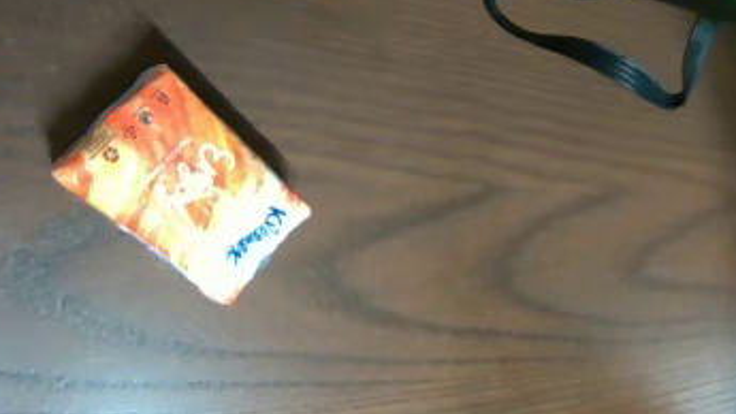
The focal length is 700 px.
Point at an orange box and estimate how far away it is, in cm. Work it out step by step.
Position in the image: (161, 167)
Edge pixels: (104, 116), (261, 266)
Apparent size = √((261 - 104)² + (266 - 116)²) = 217 px
Actual size ≈ 7.3 cm
Depth = focal length · actual size / apparent size = 700 · 7.3 / 217 = 23.5 cm
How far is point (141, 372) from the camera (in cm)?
27.4
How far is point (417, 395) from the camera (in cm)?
34.6
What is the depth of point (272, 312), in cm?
29.8
